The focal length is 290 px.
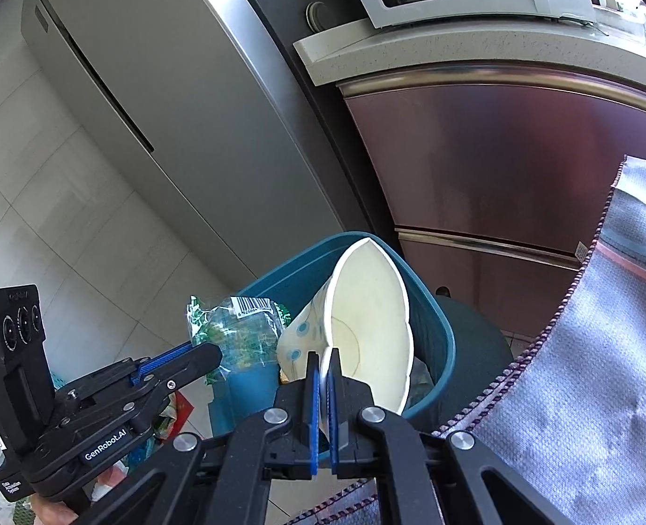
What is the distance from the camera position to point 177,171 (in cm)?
68.0

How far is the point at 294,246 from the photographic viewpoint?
0.70 meters

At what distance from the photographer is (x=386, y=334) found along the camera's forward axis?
0.15 meters

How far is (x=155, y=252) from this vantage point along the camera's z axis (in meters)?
1.11

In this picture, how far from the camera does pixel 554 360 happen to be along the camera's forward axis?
0.09 m

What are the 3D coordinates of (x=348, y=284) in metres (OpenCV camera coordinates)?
(0.013, 0.011, 0.150)

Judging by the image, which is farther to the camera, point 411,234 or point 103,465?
point 411,234

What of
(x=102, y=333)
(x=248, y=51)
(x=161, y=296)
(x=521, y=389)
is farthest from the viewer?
(x=161, y=296)

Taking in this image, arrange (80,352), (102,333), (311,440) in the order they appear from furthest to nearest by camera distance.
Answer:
(102,333) → (80,352) → (311,440)

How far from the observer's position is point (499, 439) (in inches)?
3.26

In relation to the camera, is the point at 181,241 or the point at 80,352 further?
the point at 181,241

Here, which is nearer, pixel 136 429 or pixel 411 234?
pixel 136 429

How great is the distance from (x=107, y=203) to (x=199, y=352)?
1.12 metres

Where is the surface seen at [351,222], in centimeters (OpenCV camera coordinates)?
(5.8, -8.0, 57.6)

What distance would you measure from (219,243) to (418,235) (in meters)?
0.66

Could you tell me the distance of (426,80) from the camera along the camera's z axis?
32.1 cm

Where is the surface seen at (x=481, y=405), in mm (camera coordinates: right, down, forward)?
(68, 59, 97)

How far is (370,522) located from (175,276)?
1310 millimetres

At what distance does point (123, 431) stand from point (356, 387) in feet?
0.36

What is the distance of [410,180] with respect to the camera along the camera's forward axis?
0.49 meters

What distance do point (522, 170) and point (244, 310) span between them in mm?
417

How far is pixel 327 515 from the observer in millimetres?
89

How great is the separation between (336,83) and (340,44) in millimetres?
110
